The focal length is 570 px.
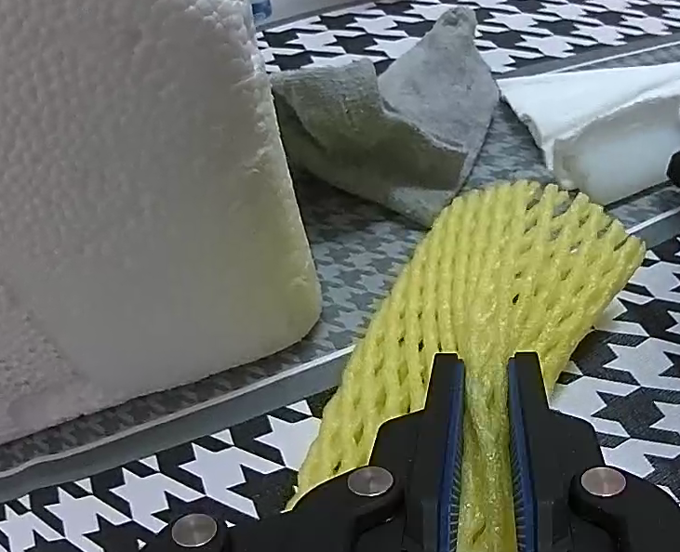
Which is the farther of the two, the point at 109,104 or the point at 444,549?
the point at 109,104

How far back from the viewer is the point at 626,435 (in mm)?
136

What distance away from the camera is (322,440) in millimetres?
132

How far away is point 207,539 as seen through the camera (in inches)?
2.95

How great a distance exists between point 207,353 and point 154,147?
6.9cm

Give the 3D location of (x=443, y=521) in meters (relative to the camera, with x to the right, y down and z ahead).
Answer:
(0.013, 0.036, 0.078)

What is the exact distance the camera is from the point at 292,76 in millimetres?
164

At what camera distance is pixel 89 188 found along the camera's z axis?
4.43 inches

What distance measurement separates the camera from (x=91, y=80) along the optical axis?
0.097m

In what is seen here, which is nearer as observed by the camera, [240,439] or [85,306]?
[85,306]

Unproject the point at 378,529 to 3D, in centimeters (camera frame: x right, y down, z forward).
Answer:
(0.4, 3.7, 7.9)

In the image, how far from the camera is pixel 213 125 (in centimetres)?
11.2

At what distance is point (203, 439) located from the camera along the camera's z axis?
0.160 meters

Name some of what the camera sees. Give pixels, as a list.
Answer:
- yellow foam net (499, 264)

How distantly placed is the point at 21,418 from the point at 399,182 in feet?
0.494

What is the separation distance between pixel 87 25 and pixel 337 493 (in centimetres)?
8.8

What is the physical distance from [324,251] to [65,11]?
127mm
